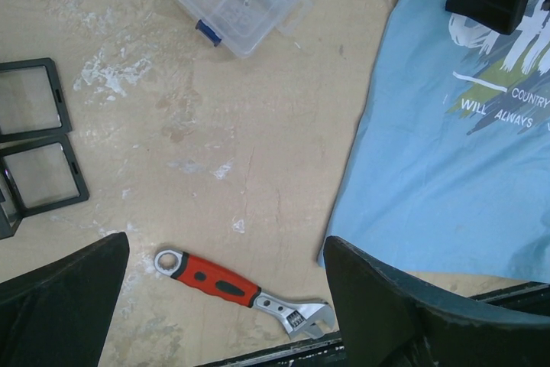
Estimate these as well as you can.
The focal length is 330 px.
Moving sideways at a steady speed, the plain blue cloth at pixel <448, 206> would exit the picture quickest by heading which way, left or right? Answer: right
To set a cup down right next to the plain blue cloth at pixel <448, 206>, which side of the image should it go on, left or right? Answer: right
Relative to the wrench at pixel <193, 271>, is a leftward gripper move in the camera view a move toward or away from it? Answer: toward
